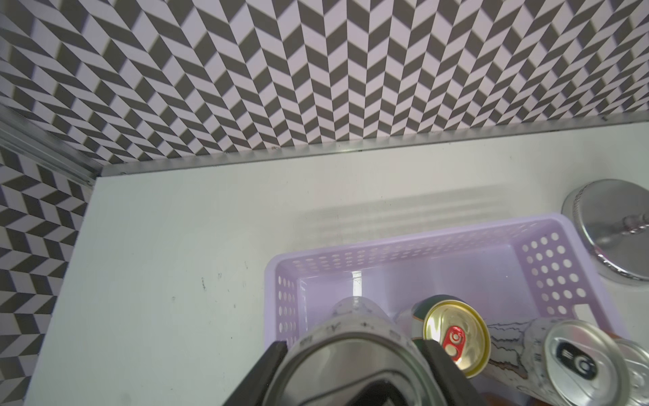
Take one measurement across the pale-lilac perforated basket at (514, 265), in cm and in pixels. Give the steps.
Physical size: about 33.9 cm
Edges: (265, 284), (598, 274)
Size in pixels = sqrt((598 - 265)^2 + (284 - 274)^2) = 333 px
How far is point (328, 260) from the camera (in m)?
0.27
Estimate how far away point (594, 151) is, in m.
0.39
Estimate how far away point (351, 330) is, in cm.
7.1
